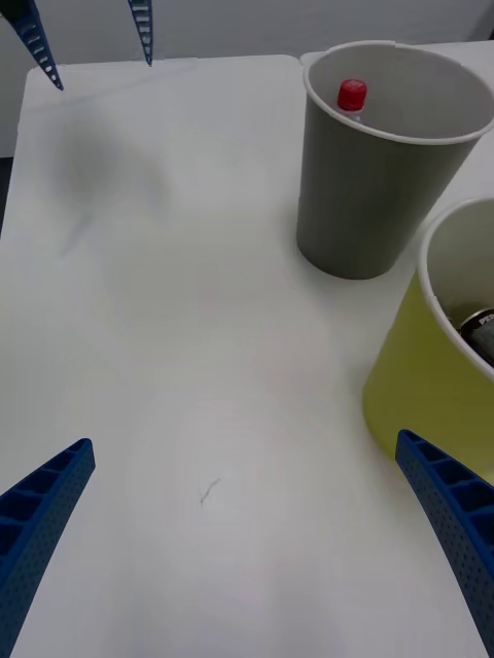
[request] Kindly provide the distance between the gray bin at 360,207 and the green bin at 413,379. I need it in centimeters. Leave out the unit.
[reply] 22.2
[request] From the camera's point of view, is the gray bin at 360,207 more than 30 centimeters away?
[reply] Yes
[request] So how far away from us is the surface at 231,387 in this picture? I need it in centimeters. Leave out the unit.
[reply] 46.7
